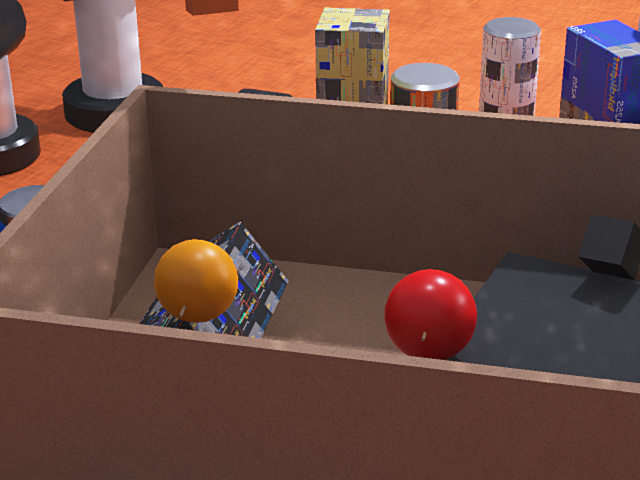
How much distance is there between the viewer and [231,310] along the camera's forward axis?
101.5 cm

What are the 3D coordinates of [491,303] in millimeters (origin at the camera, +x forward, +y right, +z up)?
(1033, 140, -52)

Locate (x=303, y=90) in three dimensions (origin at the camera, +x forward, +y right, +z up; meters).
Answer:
(1.611, -0.021, 0.190)

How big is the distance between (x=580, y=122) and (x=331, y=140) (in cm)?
22.2

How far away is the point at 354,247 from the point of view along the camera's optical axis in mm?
1200

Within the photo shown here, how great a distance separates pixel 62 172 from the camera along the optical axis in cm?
101.9

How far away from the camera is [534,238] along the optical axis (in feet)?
3.783

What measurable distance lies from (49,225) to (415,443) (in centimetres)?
35.8

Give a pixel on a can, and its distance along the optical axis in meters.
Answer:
[509, 66], 1.446 meters

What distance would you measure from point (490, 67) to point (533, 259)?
42.3 centimetres

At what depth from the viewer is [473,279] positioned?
1188 millimetres

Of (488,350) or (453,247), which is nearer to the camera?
(488,350)

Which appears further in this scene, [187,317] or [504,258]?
[504,258]

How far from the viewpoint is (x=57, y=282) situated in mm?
1016

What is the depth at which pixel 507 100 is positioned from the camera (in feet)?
4.809

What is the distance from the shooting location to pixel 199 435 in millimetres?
841

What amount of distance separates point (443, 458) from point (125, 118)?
47.9 centimetres

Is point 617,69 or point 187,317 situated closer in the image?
point 187,317
